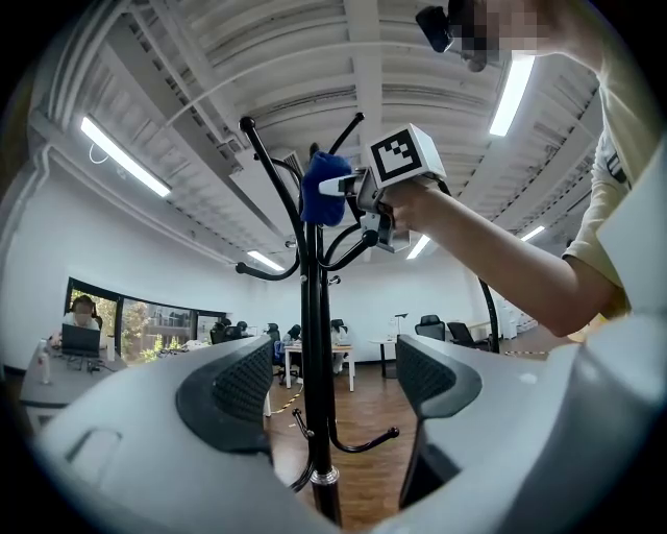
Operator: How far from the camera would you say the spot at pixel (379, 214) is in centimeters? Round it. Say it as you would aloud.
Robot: Twenty-one centimetres
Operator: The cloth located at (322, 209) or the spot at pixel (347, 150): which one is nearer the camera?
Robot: The cloth located at (322, 209)
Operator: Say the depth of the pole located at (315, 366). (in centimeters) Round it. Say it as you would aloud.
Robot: Twenty centimetres
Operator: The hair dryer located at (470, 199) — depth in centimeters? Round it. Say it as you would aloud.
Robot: Can't see any hair dryer
